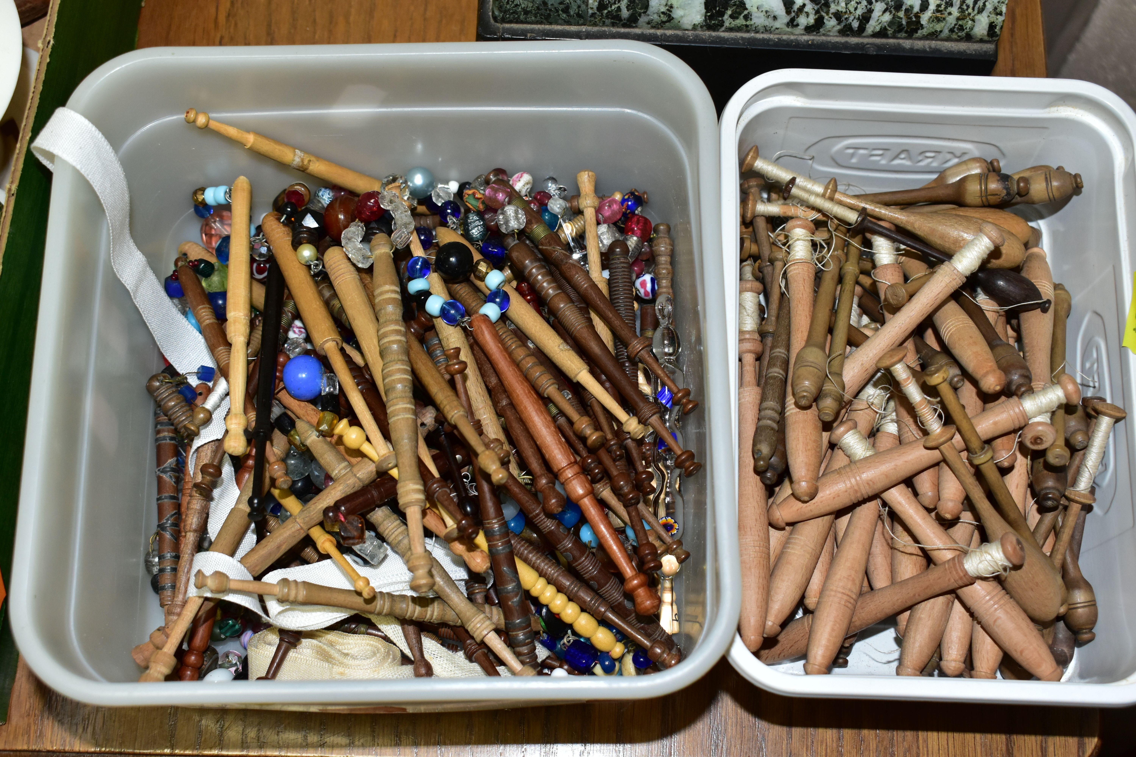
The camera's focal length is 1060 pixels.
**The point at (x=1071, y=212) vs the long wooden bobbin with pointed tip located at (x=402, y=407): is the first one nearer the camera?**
No.

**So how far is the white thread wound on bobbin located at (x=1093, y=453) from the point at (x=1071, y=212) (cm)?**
I get 8.5 centimeters.

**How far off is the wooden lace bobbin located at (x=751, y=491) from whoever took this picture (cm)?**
About 29.9 centimeters from the camera.

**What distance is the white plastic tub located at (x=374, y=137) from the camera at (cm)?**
It's roughly 34.0 centimeters from the lens.

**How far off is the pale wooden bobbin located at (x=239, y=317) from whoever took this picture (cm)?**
Somewhere near 31.6 centimeters.

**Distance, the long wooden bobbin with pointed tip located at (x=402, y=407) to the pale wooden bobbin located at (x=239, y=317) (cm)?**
Roughly 6.6 centimeters in a straight line.

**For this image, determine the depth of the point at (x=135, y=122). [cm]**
Approximately 32.5 centimeters.

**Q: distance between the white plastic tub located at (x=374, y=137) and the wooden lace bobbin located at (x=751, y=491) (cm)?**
About 16.3 centimeters.

